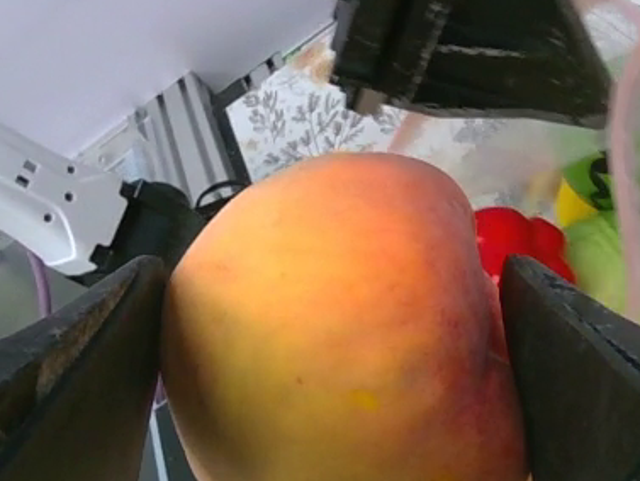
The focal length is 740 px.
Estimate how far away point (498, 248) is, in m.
0.288
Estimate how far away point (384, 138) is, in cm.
61.2
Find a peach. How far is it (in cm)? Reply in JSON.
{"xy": [335, 342], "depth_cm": 11.6}
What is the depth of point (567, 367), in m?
0.102
